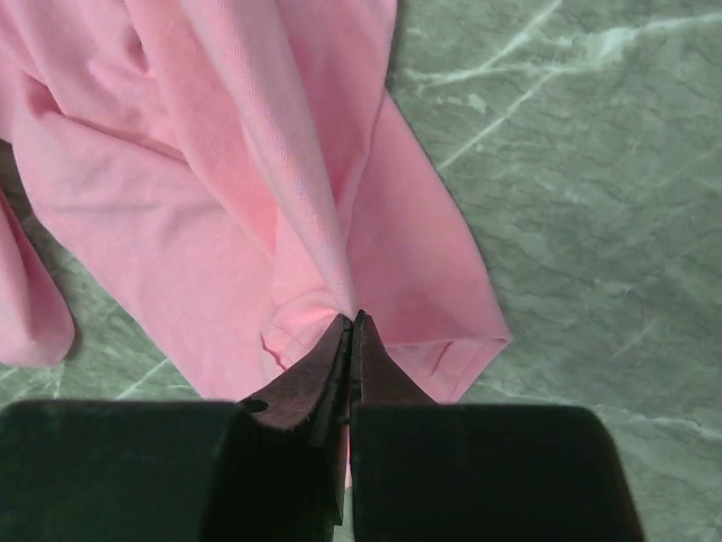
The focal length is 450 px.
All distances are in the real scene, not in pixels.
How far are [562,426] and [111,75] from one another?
0.773 feet

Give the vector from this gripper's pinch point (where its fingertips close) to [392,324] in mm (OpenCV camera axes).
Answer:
(16, 8, 65)

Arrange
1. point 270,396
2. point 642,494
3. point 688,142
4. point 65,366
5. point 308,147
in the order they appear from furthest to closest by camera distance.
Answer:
1. point 65,366
2. point 642,494
3. point 688,142
4. point 308,147
5. point 270,396

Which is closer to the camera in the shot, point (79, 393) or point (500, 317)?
point (500, 317)

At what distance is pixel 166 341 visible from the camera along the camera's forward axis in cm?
24.4

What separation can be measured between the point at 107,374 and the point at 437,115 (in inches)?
9.28

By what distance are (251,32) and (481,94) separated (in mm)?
95

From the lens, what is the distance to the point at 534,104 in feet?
0.61

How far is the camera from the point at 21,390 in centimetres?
27.5

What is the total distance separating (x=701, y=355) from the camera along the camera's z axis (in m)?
0.21

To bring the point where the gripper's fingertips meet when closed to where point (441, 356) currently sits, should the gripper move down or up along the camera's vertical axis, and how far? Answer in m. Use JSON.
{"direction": "down", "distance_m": 0.025}

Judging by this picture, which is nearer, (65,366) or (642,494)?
(642,494)

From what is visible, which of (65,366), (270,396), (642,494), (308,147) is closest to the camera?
(270,396)

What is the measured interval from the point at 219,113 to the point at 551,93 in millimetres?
145

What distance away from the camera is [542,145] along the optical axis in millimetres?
190

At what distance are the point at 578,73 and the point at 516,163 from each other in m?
0.04

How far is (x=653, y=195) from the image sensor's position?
7.46 inches

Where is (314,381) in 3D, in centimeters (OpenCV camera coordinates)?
(-1.1, 2.3, 8.9)

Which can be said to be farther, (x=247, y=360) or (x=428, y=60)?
(x=247, y=360)

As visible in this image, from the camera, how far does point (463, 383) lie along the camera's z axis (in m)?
0.22

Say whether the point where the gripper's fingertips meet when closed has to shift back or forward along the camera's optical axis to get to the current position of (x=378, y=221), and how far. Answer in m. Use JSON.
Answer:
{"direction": "forward", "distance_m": 0.056}

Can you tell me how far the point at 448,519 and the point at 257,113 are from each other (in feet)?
0.48

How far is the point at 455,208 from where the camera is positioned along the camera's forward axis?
0.20 metres

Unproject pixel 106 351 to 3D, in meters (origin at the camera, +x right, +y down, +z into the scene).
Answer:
(-0.153, 0.048, 0.256)

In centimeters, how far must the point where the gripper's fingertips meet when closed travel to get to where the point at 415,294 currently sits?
6.8

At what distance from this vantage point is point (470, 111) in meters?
0.19

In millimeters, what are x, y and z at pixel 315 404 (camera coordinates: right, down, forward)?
(-9, 23, 76)
